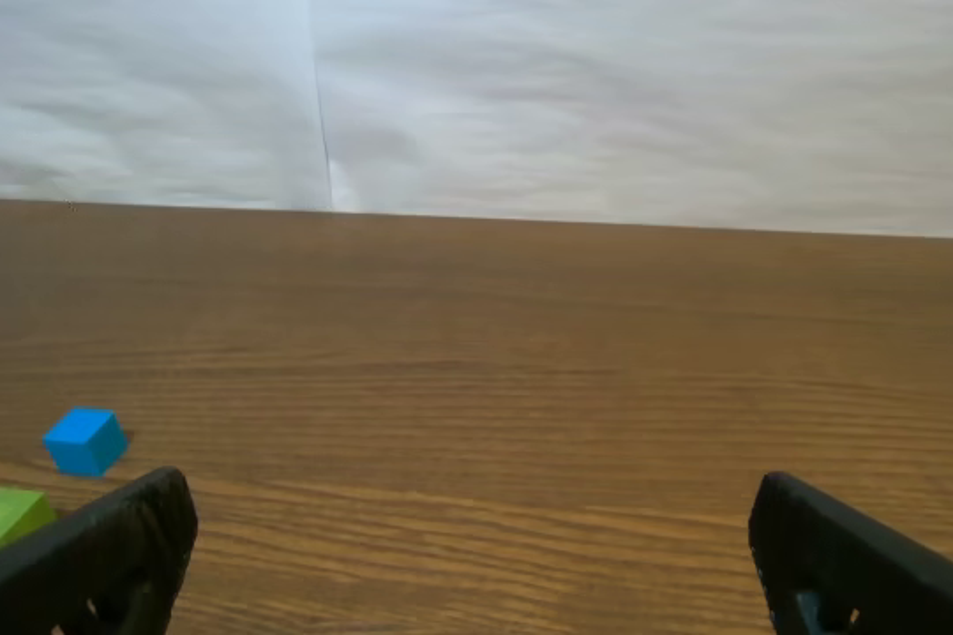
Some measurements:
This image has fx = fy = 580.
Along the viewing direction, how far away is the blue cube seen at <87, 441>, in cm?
31.7
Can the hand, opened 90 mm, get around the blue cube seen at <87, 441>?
yes
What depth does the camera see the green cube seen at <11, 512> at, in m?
0.273
